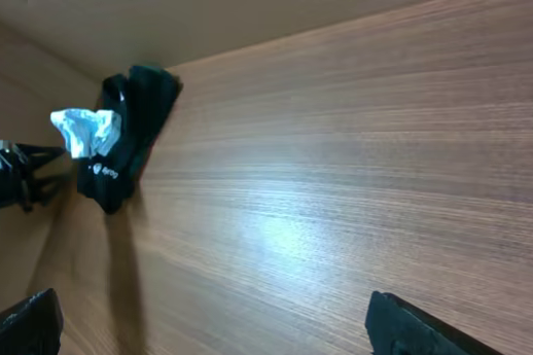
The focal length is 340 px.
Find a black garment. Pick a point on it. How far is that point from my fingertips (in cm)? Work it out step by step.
Where the fingertips would meet: pixel (221, 306), depth ≈ 9.5 cm
Black garment: pixel (139, 96), depth ≈ 64.9 cm
Forward = object depth - fingertip depth = 64.9 - 9.5 = 55.4 cm
Right of the fingertips ≈ -16.1 cm
Down from the fingertips ≈ -20.6 cm
Straight-line distance = √(forward² + right² + down²) = √(55.4² + (-16.1)² + (-20.6)²) = 61.3 cm
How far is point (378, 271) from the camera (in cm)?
32.6
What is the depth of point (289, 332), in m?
0.364
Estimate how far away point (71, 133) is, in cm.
61.0
